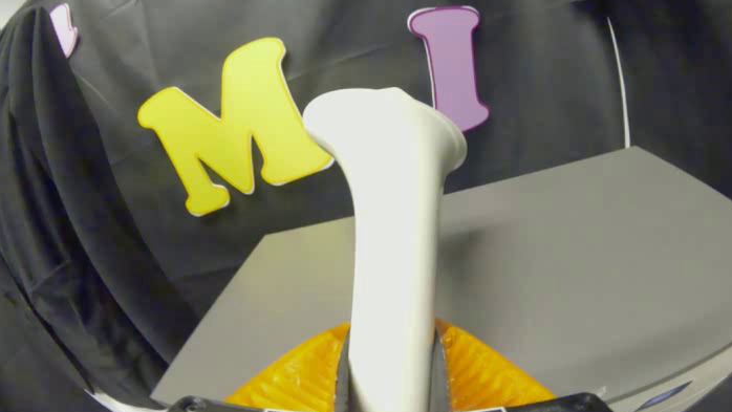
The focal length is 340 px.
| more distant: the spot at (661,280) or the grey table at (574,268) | The grey table at (574,268) |
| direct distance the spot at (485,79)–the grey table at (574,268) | 49.8cm |
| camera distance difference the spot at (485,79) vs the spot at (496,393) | 48.4cm |
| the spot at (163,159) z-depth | 62.6cm |
